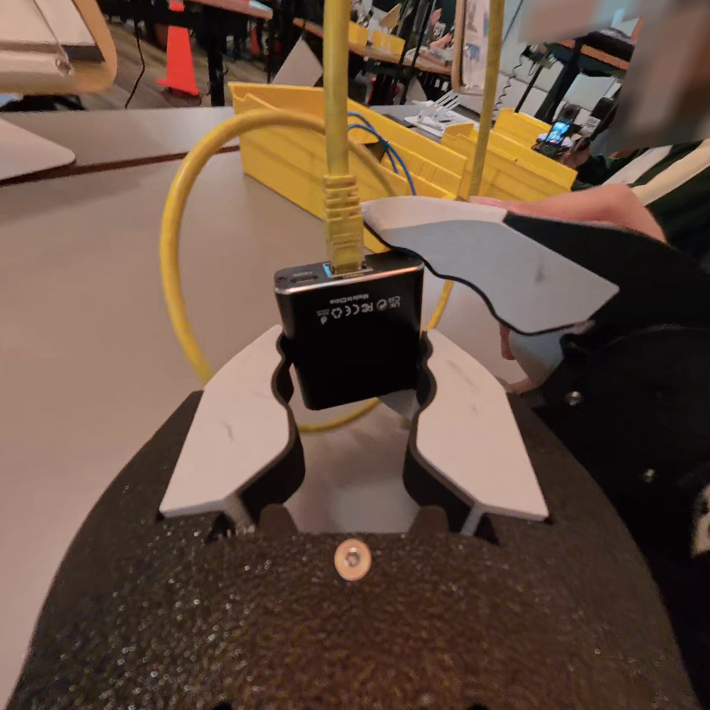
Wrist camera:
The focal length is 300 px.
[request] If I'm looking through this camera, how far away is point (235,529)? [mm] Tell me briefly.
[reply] It's about 64 millimetres away.
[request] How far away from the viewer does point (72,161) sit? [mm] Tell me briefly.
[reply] Somewhere near 359 millimetres.
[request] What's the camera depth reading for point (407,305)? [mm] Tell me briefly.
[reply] Its depth is about 113 millimetres.
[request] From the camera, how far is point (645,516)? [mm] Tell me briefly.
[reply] Close to 100 millimetres.
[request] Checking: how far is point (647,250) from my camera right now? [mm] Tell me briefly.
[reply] About 85 millimetres.
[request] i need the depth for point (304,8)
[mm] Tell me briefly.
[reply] Looks like 2647 millimetres.
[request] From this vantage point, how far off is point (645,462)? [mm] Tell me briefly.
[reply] It's about 108 millimetres away.
